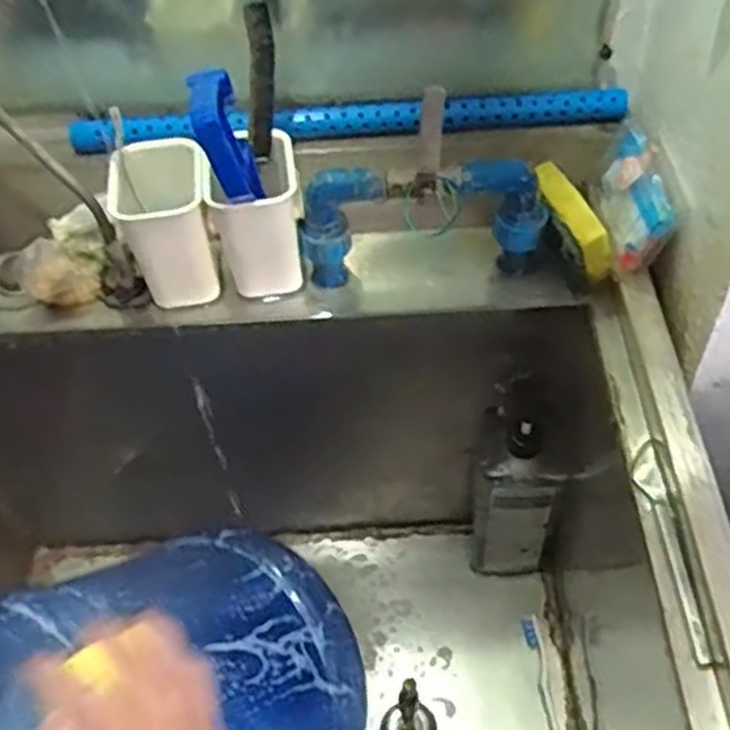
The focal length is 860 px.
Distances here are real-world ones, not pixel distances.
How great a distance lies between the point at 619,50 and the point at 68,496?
0.733m

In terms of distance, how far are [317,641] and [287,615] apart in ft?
0.101

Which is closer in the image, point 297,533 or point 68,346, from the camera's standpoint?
point 68,346

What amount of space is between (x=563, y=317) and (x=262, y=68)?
1.082 feet

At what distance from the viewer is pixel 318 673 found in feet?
2.148

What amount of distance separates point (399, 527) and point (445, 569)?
7.6 cm

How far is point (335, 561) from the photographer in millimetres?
1031

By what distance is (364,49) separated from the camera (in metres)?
0.761

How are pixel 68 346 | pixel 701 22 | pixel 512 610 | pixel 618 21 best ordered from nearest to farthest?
1. pixel 701 22
2. pixel 618 21
3. pixel 68 346
4. pixel 512 610

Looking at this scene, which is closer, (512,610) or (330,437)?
(330,437)

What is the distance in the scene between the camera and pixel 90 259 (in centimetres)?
75.5

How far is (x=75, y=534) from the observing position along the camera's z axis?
1026mm

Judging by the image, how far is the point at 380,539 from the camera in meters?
1.046

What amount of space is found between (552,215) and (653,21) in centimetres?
18.3

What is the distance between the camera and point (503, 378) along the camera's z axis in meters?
0.821

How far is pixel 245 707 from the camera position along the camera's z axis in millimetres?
602

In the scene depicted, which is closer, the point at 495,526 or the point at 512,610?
the point at 495,526

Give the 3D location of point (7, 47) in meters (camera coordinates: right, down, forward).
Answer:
(-0.305, -0.272, 0.759)

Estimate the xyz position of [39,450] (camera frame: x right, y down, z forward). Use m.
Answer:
(-0.347, 0.092, 0.941)

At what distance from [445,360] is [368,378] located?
7.8cm

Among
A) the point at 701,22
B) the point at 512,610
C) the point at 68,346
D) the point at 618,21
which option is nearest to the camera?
the point at 701,22

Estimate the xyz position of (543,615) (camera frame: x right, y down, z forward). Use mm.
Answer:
(204, 286, 968)

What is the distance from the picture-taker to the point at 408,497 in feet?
3.300
